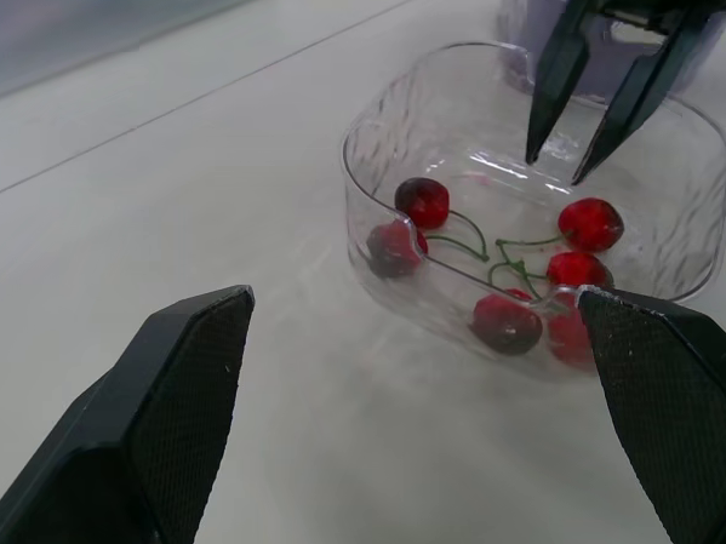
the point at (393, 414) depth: 204 mm
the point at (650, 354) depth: 76 mm
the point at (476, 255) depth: 258 mm
